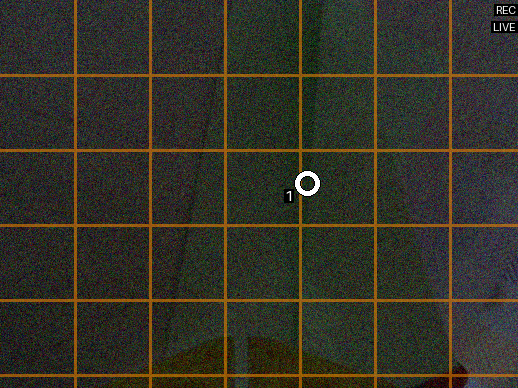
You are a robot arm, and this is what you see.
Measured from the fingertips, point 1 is 0.05 metres away.
